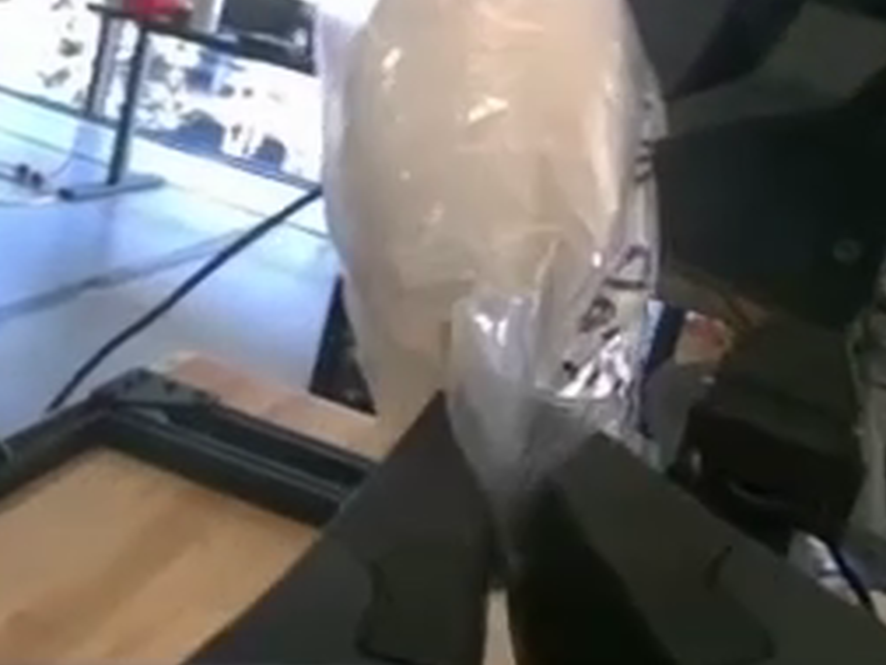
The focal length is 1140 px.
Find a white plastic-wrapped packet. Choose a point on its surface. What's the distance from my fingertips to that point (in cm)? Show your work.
Where the fingertips would meet: pixel (507, 433), depth ≈ 11.0 cm
White plastic-wrapped packet: pixel (492, 106), depth ≈ 10.5 cm
Forward = object depth - fingertip depth = 10.5 - 11.0 = -0.5 cm
Right of the fingertips ≈ -0.2 cm
Down from the fingertips ≈ -3.1 cm
Total distance = √(forward² + right² + down²) = √((-0.5)² + (-0.2)² + (-3.1)²) = 3.1 cm
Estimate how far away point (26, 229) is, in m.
4.036
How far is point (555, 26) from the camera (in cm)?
10.8
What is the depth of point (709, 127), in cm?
18.5
